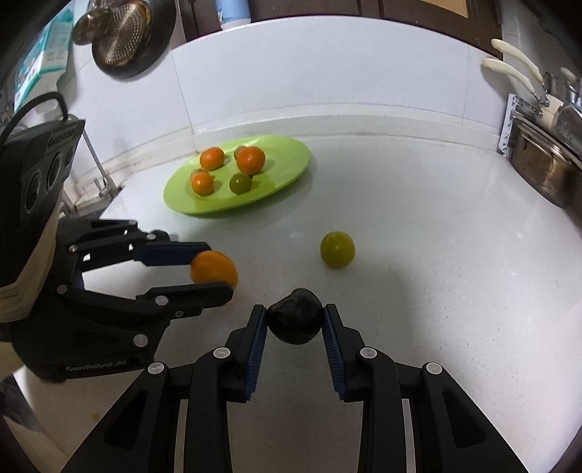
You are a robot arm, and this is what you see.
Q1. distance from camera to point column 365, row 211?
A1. 226 millimeters

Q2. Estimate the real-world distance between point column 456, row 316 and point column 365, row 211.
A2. 139 millimeters

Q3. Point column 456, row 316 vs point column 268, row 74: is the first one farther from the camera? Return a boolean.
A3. False

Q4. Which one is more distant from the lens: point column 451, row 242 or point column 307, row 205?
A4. Point column 307, row 205

